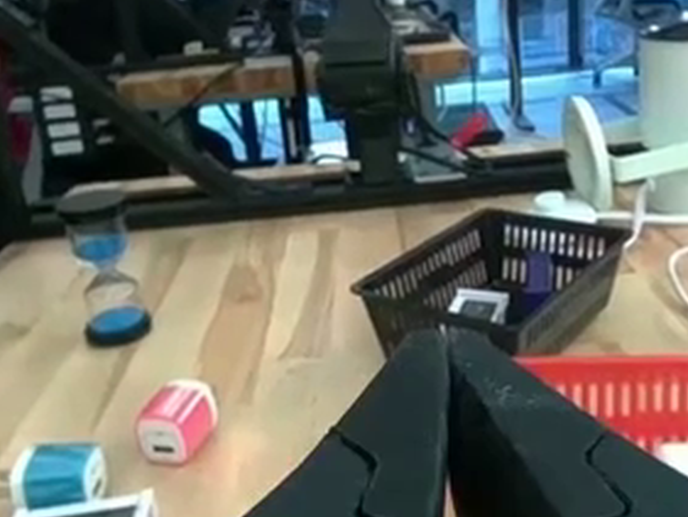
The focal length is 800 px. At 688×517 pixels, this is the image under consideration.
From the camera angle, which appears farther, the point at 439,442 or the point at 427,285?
the point at 427,285

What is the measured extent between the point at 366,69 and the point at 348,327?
0.928 ft

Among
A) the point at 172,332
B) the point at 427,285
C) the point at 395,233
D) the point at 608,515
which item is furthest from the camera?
the point at 395,233

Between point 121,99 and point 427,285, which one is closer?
point 427,285

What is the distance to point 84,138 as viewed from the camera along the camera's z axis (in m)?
1.846

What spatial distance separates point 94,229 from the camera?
529 mm

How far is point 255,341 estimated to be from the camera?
0.528m

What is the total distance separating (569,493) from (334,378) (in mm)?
412

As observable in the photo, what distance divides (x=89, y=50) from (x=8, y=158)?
4.160ft

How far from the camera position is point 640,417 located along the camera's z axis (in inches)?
13.63

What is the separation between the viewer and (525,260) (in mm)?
536

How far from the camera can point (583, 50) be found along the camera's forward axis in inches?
169.10

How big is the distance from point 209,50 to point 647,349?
160.6 cm

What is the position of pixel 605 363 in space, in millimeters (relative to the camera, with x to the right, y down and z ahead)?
(115, 46, 345)

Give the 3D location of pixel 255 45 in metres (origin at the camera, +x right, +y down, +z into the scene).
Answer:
(-0.204, -0.501, 1.861)

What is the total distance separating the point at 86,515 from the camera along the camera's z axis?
0.355 m

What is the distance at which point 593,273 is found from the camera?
0.454m

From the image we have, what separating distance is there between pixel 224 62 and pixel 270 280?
49.37 inches

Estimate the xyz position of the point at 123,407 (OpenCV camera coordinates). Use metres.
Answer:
(-0.128, 0.086, 0.470)

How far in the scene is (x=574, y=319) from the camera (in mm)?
455

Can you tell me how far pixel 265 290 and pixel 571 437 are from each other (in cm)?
53.6

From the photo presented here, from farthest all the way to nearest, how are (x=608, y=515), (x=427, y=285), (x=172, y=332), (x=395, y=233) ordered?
(x=395, y=233) > (x=172, y=332) > (x=427, y=285) > (x=608, y=515)

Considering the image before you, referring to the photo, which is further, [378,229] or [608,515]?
[378,229]
